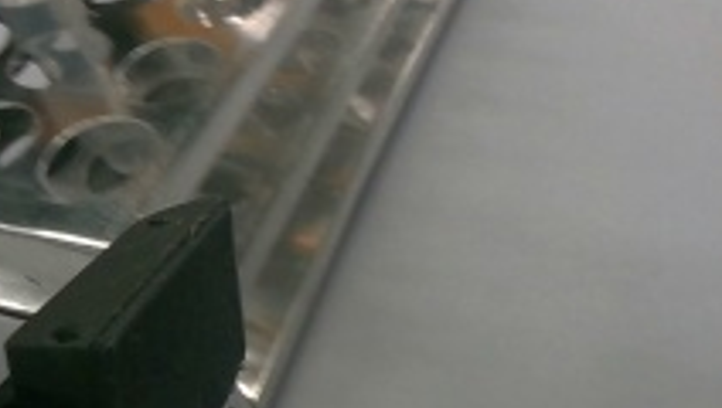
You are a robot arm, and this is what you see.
> Compute the depth of the point at [383, 345] in camera coordinates.
7.2 inches.
> Which is the far one, the point at [618, 158] or the point at [66, 368]?
The point at [618, 158].
> Depth of the point at [97, 28] from the viewer?
6.2 inches.
> Tell me the distance from the viewpoint to the point at [464, 113].
9.3 inches.
> Give the depth of the point at [294, 317] relative to the camera.
7.0 inches.
> Checking: how far is the point at [710, 5] from my camera right now?
10.1 inches.
